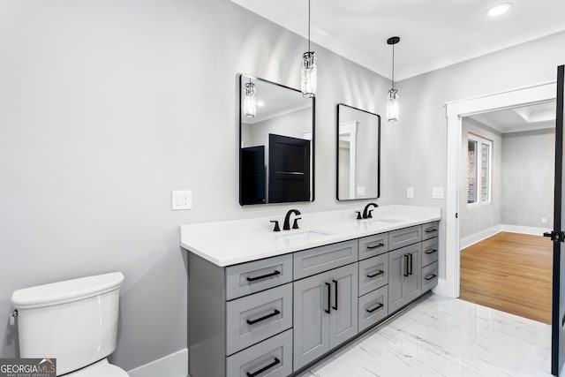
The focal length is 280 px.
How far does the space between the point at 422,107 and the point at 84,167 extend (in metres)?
3.31

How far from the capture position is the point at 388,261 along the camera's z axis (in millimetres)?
2396

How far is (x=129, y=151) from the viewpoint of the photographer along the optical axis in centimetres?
162

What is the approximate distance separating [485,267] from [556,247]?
2.71 meters

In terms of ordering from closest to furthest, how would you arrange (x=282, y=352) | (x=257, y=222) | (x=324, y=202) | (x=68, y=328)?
(x=68, y=328)
(x=282, y=352)
(x=257, y=222)
(x=324, y=202)

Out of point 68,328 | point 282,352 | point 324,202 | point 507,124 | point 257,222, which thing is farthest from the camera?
point 507,124

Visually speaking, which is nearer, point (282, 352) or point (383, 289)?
point (282, 352)

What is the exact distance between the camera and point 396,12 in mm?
2293

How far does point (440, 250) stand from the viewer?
10.3 ft

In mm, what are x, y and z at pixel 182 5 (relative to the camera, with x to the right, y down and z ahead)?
(-641, -1169, 1804)

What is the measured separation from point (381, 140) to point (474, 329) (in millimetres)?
2059

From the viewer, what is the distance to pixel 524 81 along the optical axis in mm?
2568

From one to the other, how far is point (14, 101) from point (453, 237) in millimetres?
3674

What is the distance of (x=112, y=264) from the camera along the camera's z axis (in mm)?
1576

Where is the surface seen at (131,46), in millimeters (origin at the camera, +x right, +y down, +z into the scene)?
(-867, -819, 1625)

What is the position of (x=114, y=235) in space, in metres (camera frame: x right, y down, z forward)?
(-0.94, 0.26, 1.58)

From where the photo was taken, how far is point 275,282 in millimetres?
1597

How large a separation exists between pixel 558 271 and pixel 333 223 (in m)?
1.56

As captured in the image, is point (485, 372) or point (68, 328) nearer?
point (68, 328)

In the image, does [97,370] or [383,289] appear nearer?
[97,370]

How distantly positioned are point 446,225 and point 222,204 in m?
2.48

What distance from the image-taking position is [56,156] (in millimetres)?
1413

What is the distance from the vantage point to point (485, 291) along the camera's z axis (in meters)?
3.22
